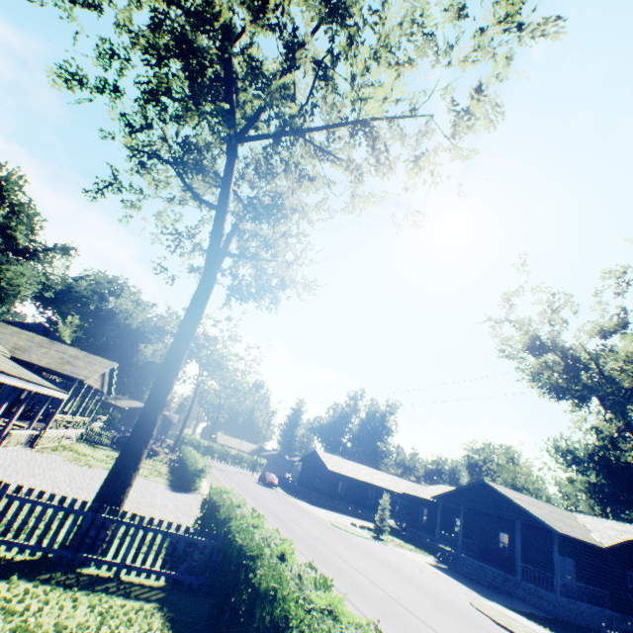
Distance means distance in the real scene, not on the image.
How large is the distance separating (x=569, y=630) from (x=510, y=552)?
37.0 feet

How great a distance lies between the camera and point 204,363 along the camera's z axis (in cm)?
4850

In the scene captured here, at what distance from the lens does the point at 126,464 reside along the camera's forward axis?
8.41 meters

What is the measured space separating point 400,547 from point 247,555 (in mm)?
26284

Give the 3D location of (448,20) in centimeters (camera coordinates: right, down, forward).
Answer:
(450, -1010, 1079)

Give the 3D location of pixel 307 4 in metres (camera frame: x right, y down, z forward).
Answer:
(-0.28, -9.24, 9.37)

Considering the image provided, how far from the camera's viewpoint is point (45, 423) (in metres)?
23.8

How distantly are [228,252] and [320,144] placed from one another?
205 inches

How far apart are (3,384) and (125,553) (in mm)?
19938

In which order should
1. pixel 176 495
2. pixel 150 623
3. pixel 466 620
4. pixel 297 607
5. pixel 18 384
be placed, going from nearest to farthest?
1. pixel 297 607
2. pixel 150 623
3. pixel 466 620
4. pixel 18 384
5. pixel 176 495

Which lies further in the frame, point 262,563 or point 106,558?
point 106,558

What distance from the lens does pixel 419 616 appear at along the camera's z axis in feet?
37.4

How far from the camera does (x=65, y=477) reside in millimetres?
14898

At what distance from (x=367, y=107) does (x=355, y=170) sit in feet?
10.8

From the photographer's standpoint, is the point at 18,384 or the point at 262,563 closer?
the point at 262,563

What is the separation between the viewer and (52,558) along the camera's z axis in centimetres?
715

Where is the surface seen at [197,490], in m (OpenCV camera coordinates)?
(-8.19, 11.93, 21.75)

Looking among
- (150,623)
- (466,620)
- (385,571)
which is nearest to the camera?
(150,623)

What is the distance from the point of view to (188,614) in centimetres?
686

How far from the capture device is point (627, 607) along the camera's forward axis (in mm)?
20734

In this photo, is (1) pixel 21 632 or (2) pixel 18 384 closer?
(1) pixel 21 632

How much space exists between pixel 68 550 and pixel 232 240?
10.2 meters

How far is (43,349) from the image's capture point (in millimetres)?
22406
